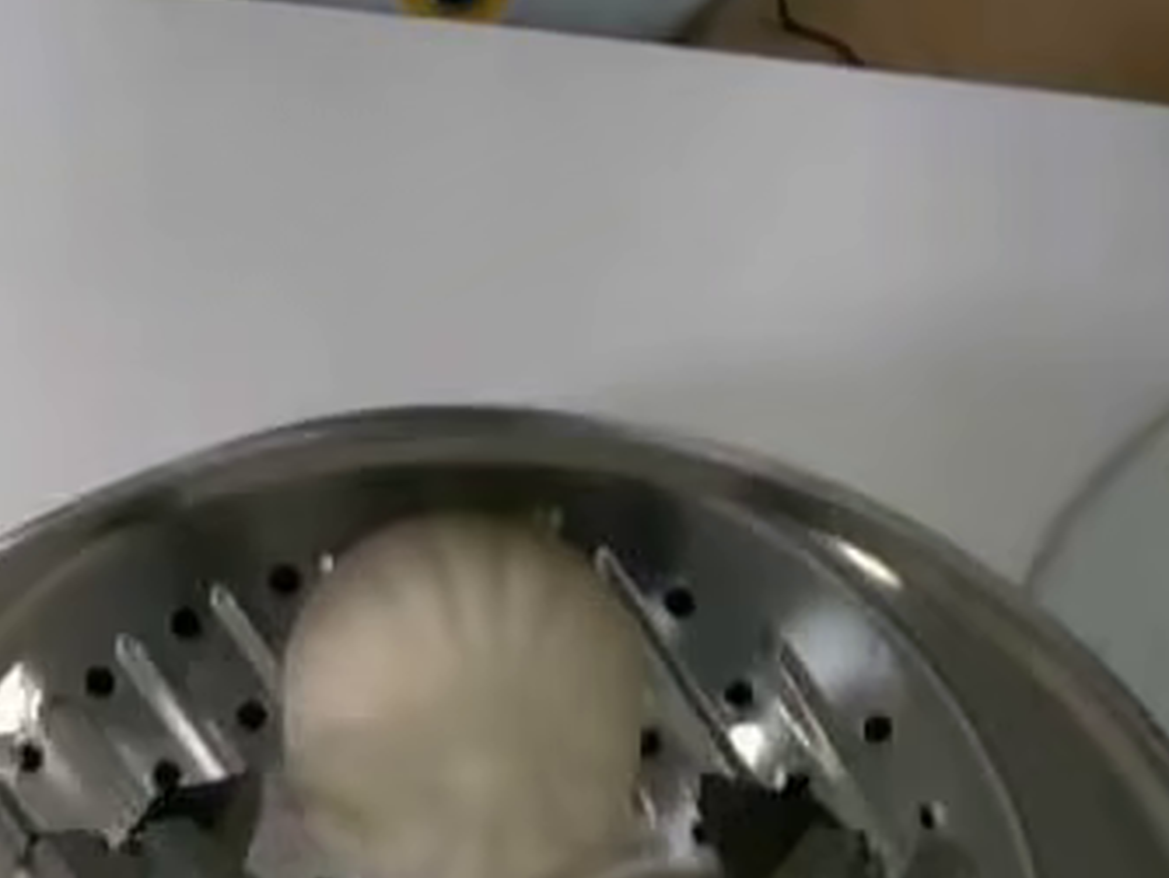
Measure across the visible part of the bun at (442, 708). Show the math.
Actual size: about 7.7 cm
Opposite edges: (281, 708), (649, 708)
Size in pixels = 649 - 281 = 368 px
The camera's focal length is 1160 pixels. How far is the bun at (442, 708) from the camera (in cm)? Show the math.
Distance from the camera = focal length * actual size / size in pixels = 1160 * 7.7 / 368 = 24.3 cm
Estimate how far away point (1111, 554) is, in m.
0.416
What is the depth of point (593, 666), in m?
0.239
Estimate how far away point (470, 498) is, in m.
0.242
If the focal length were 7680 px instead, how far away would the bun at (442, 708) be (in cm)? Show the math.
Distance from the camera = focal length * actual size / size in pixels = 7680 * 7.7 / 368 = 160.7 cm
